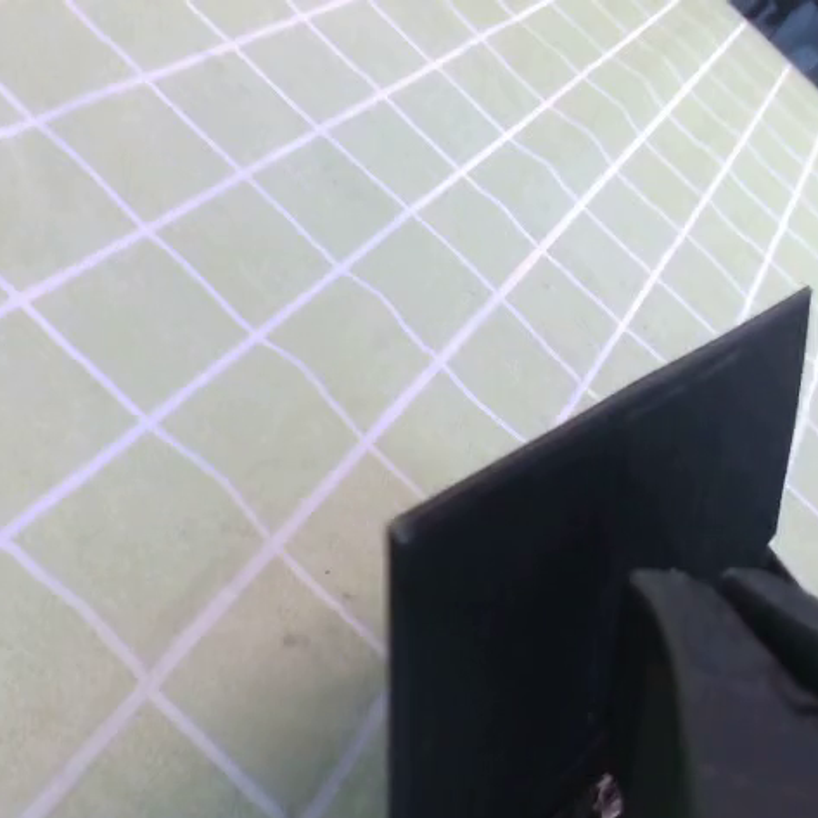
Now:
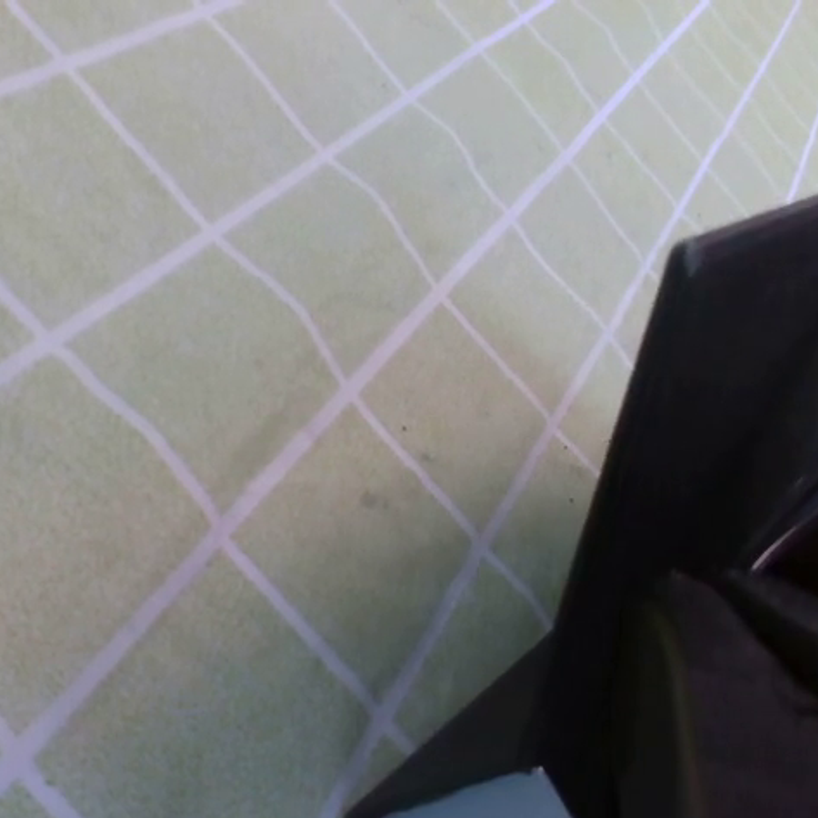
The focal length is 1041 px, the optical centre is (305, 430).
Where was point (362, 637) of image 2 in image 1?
[279, 765]
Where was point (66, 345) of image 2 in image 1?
[12, 539]
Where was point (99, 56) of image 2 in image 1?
[49, 286]
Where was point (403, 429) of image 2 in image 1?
[326, 573]
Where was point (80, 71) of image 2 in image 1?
[32, 303]
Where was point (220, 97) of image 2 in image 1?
[158, 302]
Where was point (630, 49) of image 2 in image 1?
[575, 179]
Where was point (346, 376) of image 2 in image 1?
[271, 532]
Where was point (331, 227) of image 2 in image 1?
[260, 399]
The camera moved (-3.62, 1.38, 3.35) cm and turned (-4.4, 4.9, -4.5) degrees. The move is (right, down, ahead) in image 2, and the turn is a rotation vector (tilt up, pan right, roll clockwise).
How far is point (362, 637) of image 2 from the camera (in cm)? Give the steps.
Match in image 1: (279, 765)
Lens distortion: small
With the camera's turn undone = (279, 765) rotated by (4.4, -4.9, 4.5) degrees = (168, 674)
Disparity in x = 168 - 362 = -194 px
Pixels from centre = 168 - 305 = -137 px
Depth = (focal length * move right - pixels from centre * move ahead) / disparity = (1041 * (-3.62) - (-137) * 3.35) / (-194) = (-3768.42 - (-458.95)) / (-194) = -3309.47 / (-194) = 17.1 cm
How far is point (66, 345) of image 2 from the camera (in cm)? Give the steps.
Match in image 1: (12, 539)
Lens distortion: small
With the camera's turn undone = (12, 539) rotated by (4.4, -4.9, 4.5) degrees = (-90, 433)
Disparity in x = -90 - 66 = -156 px
Pixels from centre = -90 - 305 = -395 px
Depth = (focal length * move right - pixels from centre * move ahead) / disparity = (1041 * (-3.62) - (-395) * 3.35) / (-156) = (-3768.42 - (-1323.25)) / (-156) = -2445.17 / (-156) = 15.7 cm
